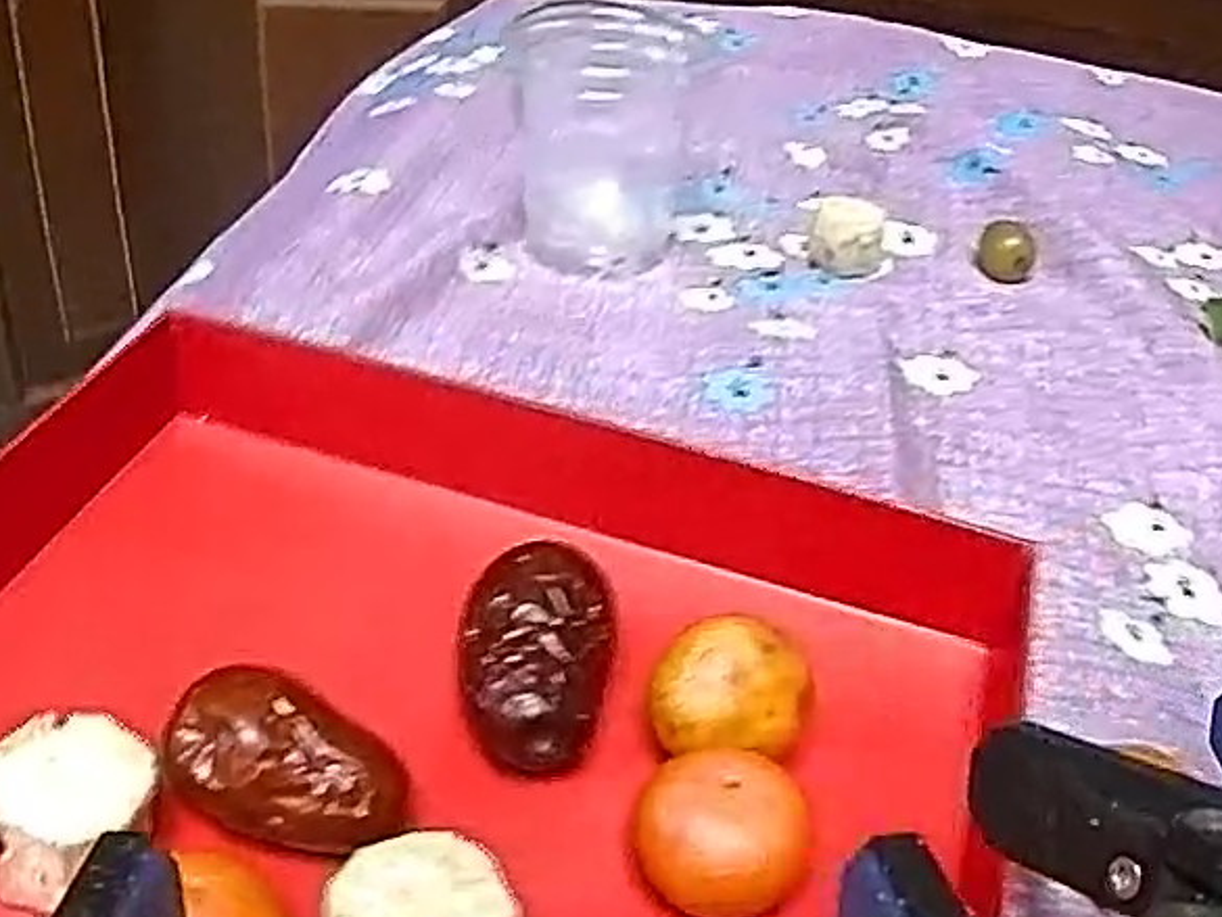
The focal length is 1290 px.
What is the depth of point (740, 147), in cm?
53.8
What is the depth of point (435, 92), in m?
0.578
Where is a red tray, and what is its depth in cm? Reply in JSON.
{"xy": [268, 500], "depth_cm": 32.8}
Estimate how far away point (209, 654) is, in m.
0.284
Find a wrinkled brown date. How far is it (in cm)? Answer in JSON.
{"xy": [535, 623], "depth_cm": 26.3}
